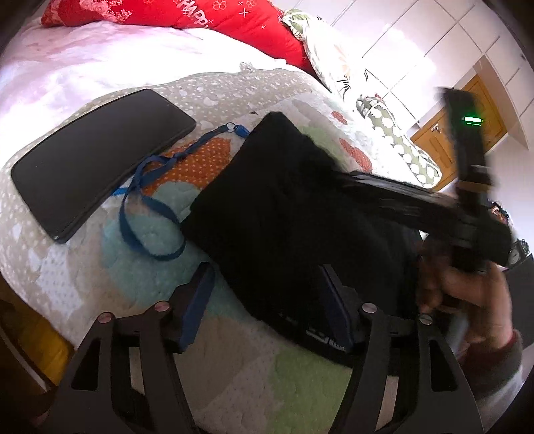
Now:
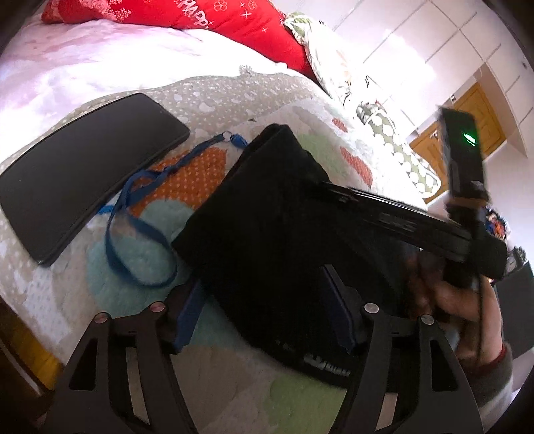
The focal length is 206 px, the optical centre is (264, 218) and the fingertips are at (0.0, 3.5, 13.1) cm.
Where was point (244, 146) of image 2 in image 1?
[246, 135]
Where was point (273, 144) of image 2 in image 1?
[273, 130]
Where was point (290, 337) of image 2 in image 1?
[293, 313]
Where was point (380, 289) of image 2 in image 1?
[383, 274]
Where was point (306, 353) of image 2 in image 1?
[308, 327]
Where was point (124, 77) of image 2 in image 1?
[130, 75]
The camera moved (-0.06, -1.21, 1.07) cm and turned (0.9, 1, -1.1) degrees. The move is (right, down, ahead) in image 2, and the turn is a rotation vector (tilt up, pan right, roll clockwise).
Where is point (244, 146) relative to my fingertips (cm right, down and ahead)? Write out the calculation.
Same point in image 1: (246, 135)
Lens distortion: small
Without the rotation = (246, 135) rotated by (-0.9, -1, 1.1) degrees = (244, 138)
Parallax in y = 138 - 146 = -8 px, too small to triangulate
Depth by eye: about 19.0 cm
Right of the camera: about -1.9 cm
Down from the camera: about -7.0 cm
Offset = (right, down, depth) - fingertips = (-1.9, -7.0, 19.0) - (0.0, 3.5, 13.1) = (-1.9, -10.5, 5.9) cm
Is that point where the fingertips would close? no
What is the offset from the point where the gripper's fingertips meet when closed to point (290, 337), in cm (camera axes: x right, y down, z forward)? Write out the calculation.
Same point in image 1: (293, 313)
Lens distortion: too large to triangulate
Depth by eye: about 11.2 cm
Right of the camera: about 1.6 cm
Down from the camera: about 7.4 cm
Offset = (right, down, depth) - fingertips = (1.6, 7.4, 11.2) - (0.0, 3.5, 13.1) = (1.6, 3.9, -1.9) cm
Is that point where the fingertips would close? no
